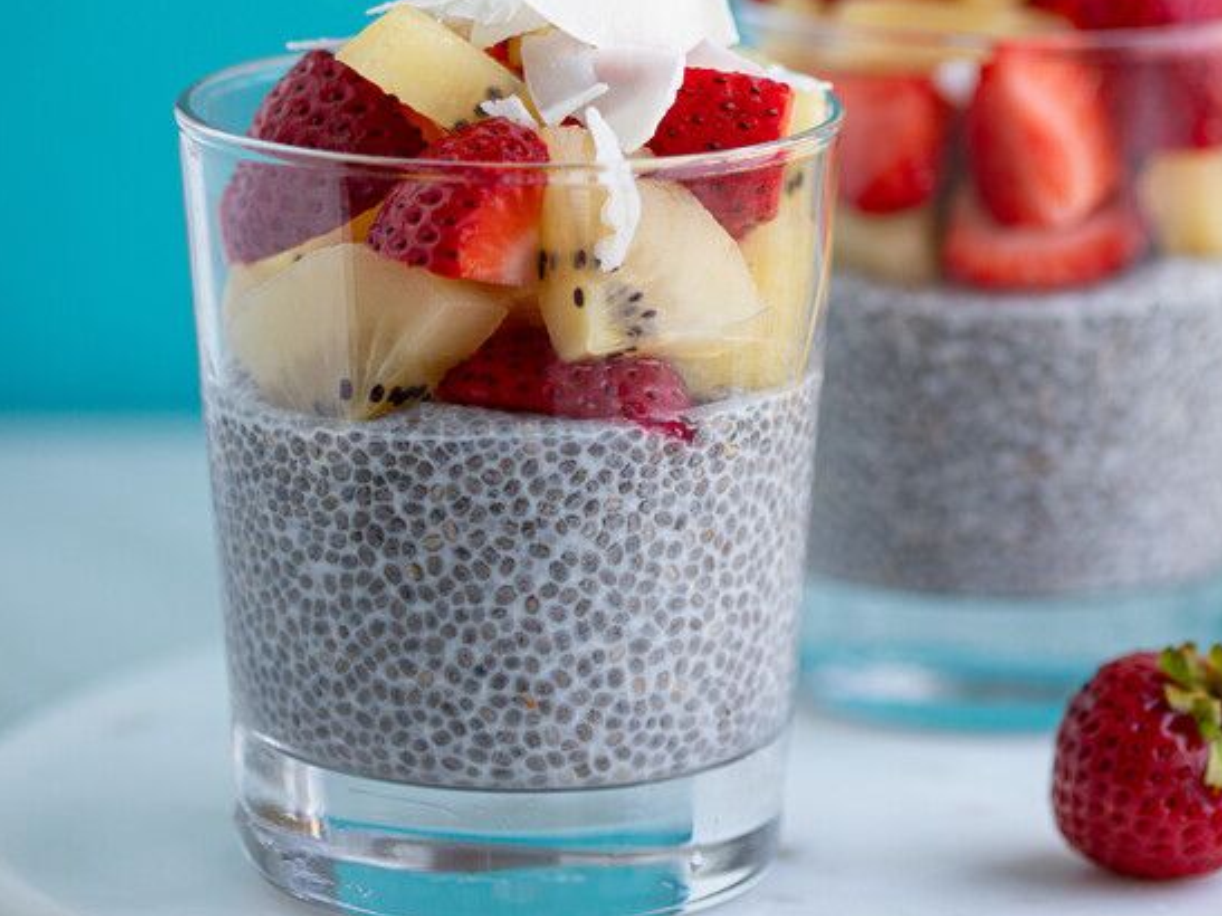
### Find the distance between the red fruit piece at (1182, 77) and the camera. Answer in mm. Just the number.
673

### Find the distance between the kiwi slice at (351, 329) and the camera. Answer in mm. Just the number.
554

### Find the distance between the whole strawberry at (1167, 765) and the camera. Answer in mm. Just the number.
598

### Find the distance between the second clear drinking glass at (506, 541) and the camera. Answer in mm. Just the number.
563

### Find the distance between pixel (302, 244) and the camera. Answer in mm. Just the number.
556

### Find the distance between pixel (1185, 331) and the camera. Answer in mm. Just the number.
684

